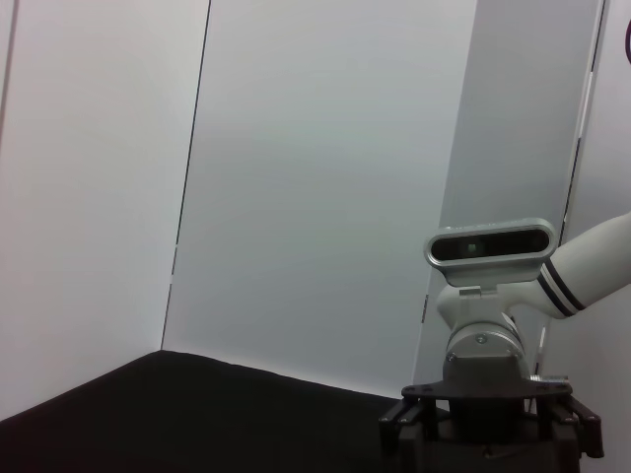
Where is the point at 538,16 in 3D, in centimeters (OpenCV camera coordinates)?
(52.1, -50.7, 137.6)

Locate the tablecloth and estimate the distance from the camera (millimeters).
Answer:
(198,415), 741 millimeters

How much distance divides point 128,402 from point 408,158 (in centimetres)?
49.4

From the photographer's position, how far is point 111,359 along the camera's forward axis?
0.797m

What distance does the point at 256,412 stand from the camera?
0.775 metres

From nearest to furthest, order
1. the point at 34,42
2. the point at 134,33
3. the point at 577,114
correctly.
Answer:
1. the point at 34,42
2. the point at 134,33
3. the point at 577,114

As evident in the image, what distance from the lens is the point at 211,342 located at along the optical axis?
34.93 inches

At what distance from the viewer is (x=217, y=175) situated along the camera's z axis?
872mm

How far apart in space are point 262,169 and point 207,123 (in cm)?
10.4

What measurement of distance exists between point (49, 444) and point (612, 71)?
1266mm

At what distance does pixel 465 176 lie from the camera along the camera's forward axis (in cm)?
138.3

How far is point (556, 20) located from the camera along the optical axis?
1358mm

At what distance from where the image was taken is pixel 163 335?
91.0cm

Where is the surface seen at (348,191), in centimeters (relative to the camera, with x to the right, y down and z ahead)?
(5.6, -6.8, 85.5)

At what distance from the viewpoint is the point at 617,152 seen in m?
1.267

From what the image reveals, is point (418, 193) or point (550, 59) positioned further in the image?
point (550, 59)

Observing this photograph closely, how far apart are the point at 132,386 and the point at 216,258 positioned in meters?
0.209

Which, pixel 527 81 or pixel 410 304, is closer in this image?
pixel 410 304
